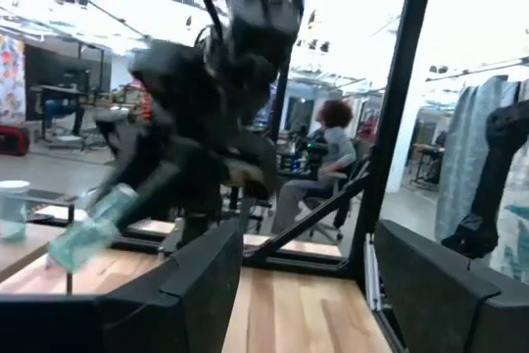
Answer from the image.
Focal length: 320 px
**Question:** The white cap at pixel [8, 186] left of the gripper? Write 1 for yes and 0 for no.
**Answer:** 1

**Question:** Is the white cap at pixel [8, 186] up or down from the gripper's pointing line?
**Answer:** down

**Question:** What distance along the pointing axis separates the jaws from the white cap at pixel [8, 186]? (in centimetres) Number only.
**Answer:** 20.7

